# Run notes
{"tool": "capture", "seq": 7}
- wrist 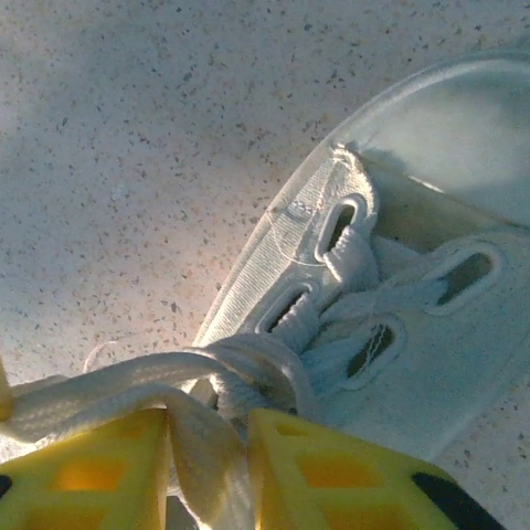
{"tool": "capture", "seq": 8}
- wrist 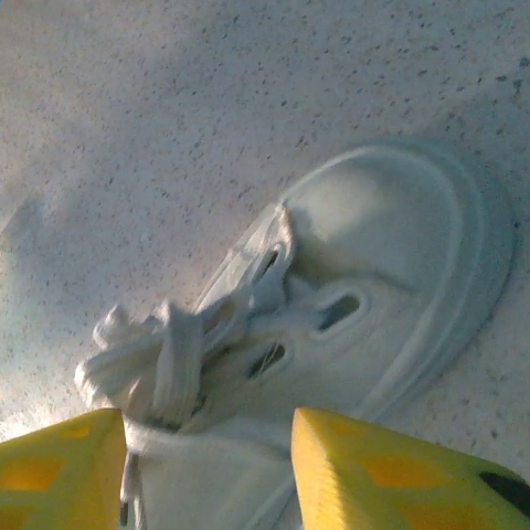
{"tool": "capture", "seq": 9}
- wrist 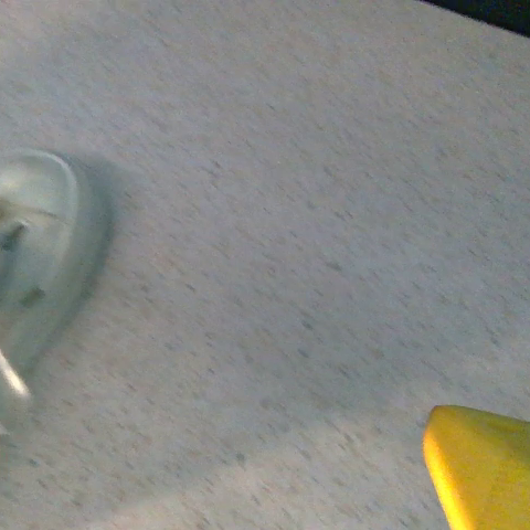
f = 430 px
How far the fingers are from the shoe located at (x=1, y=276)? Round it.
The gap is 6 inches.
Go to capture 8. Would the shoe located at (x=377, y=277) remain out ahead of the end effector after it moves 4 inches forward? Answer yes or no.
no
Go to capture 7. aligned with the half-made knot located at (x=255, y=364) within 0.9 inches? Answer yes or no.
yes
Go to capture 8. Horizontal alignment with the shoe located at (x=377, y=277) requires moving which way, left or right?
That's right.
